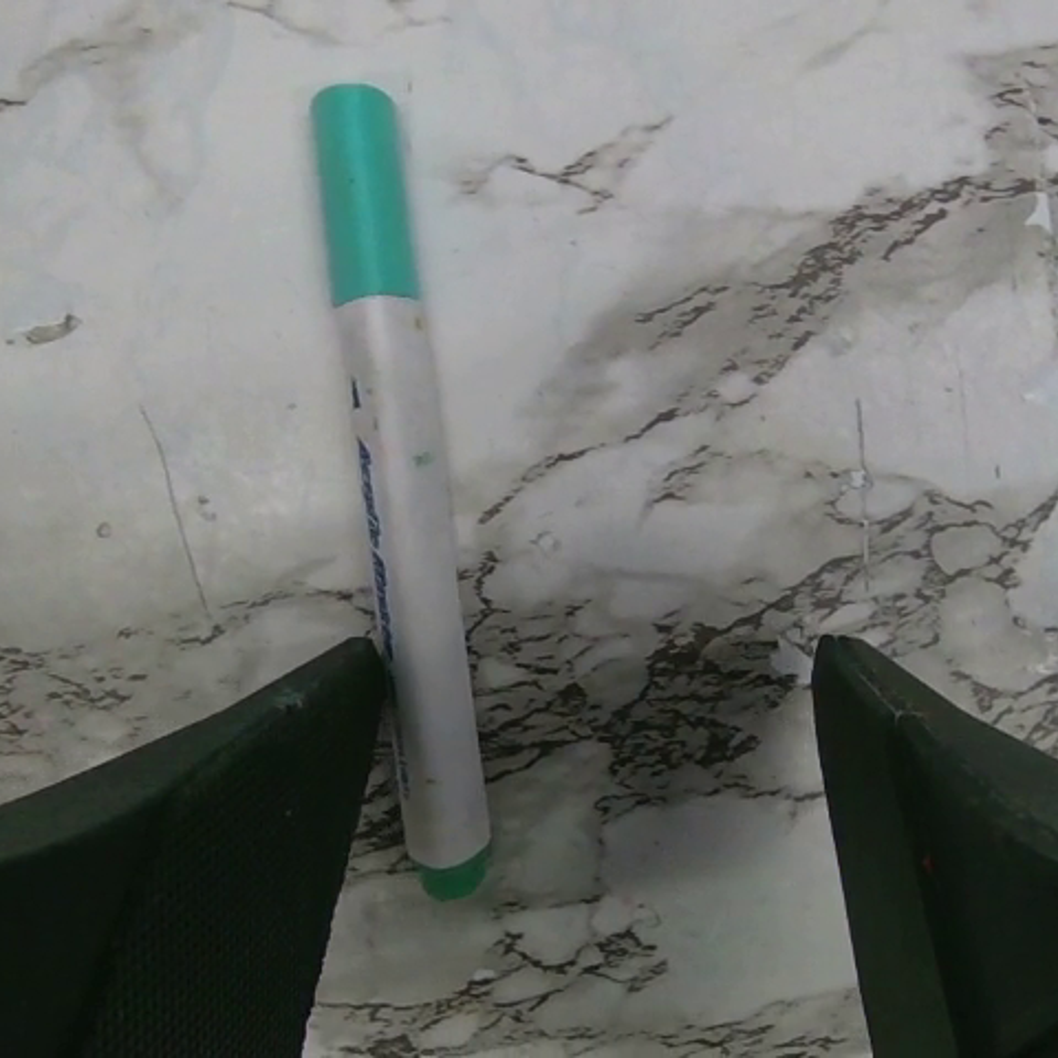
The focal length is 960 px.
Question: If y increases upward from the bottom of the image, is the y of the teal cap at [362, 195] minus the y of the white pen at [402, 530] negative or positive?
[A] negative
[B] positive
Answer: B

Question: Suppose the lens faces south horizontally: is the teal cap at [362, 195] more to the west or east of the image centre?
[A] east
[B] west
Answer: A

